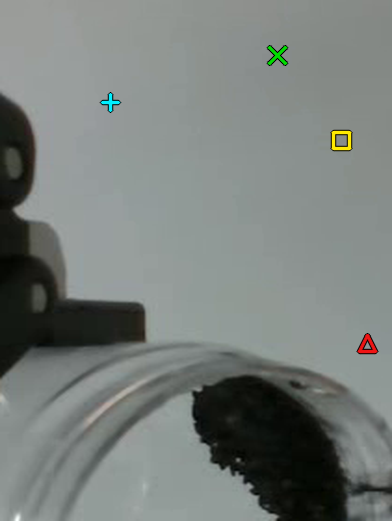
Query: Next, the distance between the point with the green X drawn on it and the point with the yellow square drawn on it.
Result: Taking depth into account, the point with the green X drawn on it and the point with the yellow square drawn on it are 10.1 centimeters apart.
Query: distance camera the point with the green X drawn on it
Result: The distance from the camera to the point with the green X drawn on it is 108.0 centimeters.
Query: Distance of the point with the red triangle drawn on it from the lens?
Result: From the lens, the point with the red triangle drawn on it is about 105.2 centimeters away.
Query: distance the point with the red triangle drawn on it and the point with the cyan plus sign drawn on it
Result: The straight-line distance between the point with the red triangle drawn on it and the point with the cyan plus sign drawn on it is 34.3 centimeters.
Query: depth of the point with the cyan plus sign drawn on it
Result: Along the camera's viewing axis, the point with the cyan plus sign drawn on it is 111.5 centimeters out.
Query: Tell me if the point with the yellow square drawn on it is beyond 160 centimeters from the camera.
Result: no
